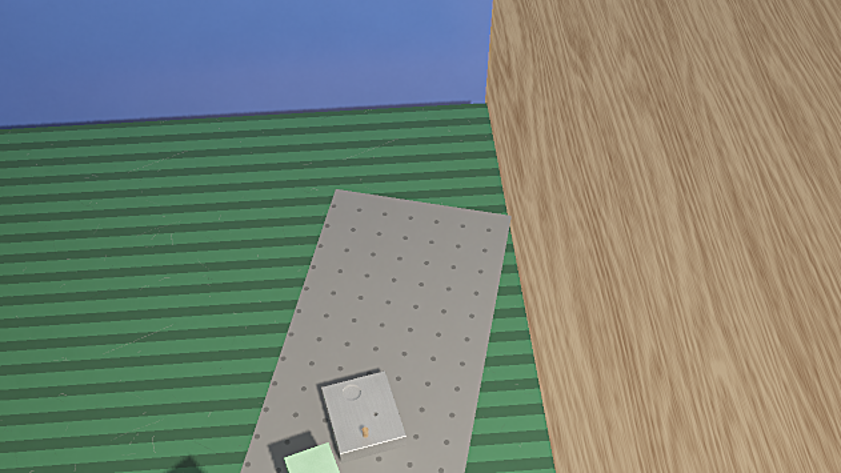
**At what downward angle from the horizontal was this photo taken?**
51°

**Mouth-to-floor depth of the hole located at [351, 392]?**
0.4 cm

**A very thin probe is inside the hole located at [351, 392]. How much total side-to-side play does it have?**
1.8 cm

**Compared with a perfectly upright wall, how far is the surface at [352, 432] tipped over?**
90°

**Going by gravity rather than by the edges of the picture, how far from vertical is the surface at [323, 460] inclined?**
90°

